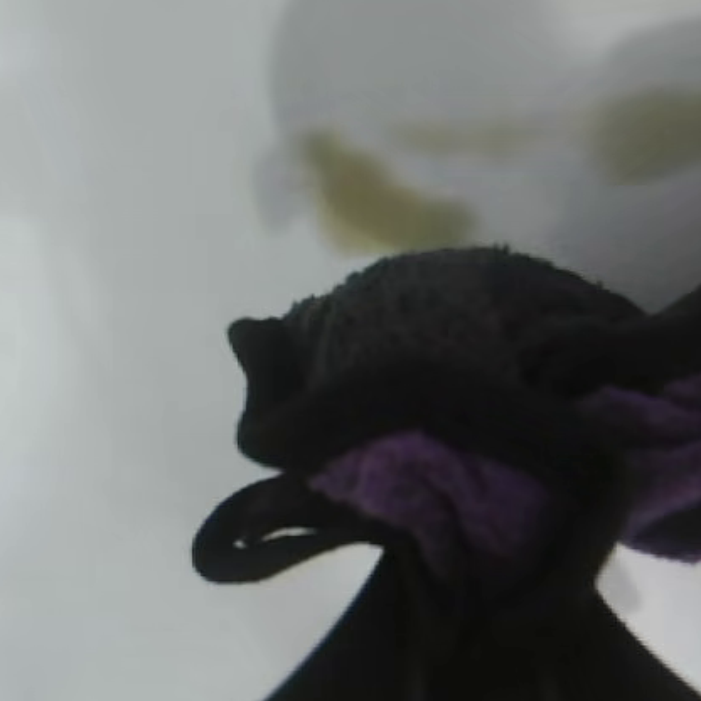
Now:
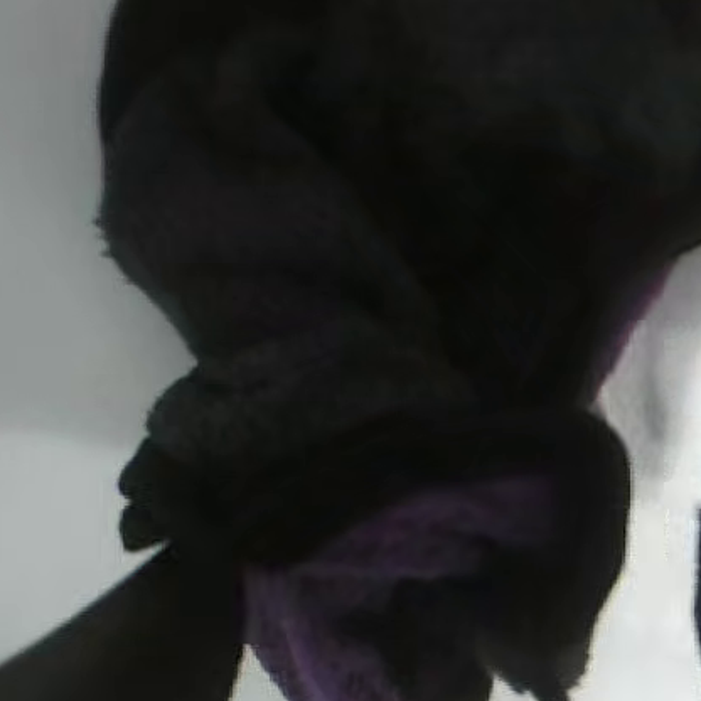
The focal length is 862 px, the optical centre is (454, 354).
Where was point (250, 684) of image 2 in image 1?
[653, 585]
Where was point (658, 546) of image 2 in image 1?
out of view
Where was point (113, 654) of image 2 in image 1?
on the gripper
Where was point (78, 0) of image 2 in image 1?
out of view
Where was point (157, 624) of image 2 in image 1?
on the gripper
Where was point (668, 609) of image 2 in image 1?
out of view
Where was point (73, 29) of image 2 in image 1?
out of view
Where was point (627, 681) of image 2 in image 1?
out of view
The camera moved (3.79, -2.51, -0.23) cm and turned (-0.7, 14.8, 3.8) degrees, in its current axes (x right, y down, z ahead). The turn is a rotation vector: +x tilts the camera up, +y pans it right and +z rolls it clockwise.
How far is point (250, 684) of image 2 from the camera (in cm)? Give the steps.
Same point in image 1: (653, 585)
Lens distortion: small
Without the rotation = (653, 585) rotated by (0.7, -14.8, -3.8) degrees = (441, 562)
Parallax in x = 441 - 250 = 191 px
Pixels from centre = 441 - 454 = -13 px
Depth = (focal length · move right - pixels from centre · move ahead) / parallax = (862 · 3.79 - (-13) · (-0.23)) / 191 = (3266.98 - 2.99) / 191 = 3263.99 / 191 = 17.1 cm
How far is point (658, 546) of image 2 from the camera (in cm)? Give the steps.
Same point in image 1: out of view, so can't triangulate
Depth by eye ≈ 15.7 cm
